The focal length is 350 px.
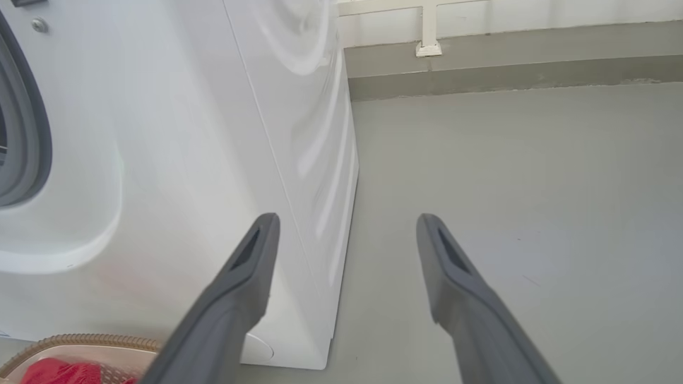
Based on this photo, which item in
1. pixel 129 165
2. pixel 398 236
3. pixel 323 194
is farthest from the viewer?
pixel 398 236

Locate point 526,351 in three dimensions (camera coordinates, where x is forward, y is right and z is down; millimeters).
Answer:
(64, 33, 29)

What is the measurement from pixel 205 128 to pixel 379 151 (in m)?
0.59

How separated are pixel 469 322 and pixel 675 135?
866 mm

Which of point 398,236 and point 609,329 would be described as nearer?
point 609,329

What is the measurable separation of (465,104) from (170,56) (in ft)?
2.64

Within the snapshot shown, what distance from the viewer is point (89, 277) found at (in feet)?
1.08

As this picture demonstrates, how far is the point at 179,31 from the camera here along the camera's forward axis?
0.516ft

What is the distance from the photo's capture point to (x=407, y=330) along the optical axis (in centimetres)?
45.8

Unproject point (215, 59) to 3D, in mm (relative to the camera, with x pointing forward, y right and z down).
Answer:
(183, -69, -72)

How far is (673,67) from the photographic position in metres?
0.77

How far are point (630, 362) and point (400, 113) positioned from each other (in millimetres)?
638

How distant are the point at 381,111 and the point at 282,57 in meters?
0.63

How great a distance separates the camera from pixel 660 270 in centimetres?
46.1

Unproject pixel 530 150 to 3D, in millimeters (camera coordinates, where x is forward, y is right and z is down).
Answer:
(688, 378, -84)

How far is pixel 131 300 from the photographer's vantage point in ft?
1.15

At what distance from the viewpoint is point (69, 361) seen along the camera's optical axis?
1.247 ft

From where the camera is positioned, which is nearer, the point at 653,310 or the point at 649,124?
the point at 653,310

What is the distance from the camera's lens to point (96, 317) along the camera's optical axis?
39.3 cm

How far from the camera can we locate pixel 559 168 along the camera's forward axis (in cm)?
63.9

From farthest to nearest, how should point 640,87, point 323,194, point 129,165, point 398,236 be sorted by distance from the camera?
1. point 640,87
2. point 398,236
3. point 323,194
4. point 129,165

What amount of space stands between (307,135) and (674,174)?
650 millimetres

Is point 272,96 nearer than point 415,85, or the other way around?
point 272,96
